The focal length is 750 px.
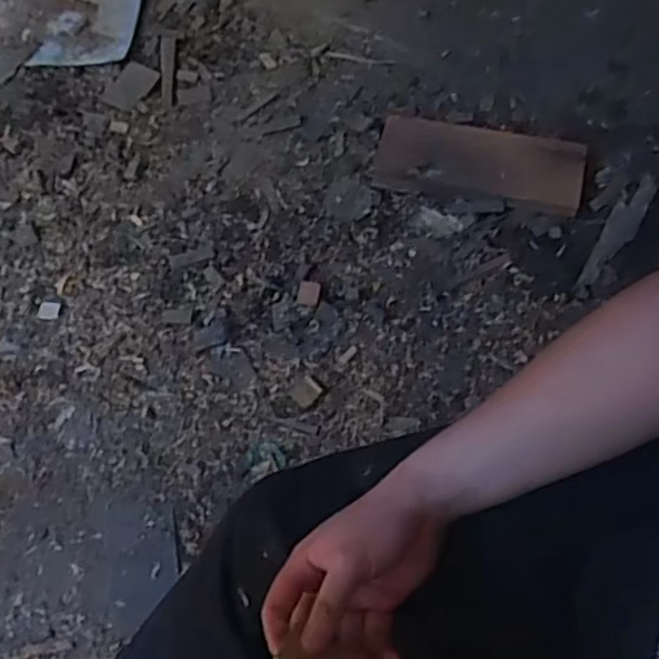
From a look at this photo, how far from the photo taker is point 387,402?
114.5cm

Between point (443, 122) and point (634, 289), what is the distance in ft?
3.14

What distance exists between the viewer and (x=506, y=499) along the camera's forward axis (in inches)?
20.11

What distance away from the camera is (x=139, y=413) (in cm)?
117.0

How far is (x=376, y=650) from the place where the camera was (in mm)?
502

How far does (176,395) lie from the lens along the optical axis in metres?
1.19

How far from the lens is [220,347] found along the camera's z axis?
1.22m

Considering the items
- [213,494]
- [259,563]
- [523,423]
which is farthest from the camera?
[213,494]

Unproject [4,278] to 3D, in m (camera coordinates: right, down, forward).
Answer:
(-0.569, -0.088, 1.321)

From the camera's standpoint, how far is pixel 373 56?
1487mm

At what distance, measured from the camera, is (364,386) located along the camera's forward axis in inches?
45.79

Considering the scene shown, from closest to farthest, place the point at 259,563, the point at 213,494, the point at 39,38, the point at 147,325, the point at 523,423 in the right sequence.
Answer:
the point at 523,423, the point at 259,563, the point at 213,494, the point at 147,325, the point at 39,38

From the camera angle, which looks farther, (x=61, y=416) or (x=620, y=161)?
(x=620, y=161)

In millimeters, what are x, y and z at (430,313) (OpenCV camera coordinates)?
(163, -25, 1209)

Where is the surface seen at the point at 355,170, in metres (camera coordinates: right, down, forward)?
(0.047, -0.285, 1.358)

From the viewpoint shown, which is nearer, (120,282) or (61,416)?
(61,416)

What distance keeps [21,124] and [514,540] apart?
1365 millimetres

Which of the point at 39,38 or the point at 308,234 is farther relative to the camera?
the point at 39,38

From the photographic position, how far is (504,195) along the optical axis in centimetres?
129.7

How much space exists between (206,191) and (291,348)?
368 millimetres

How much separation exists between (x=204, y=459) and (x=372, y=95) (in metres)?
0.75

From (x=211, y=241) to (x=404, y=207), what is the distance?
0.34 m

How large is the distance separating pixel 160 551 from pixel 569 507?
727mm
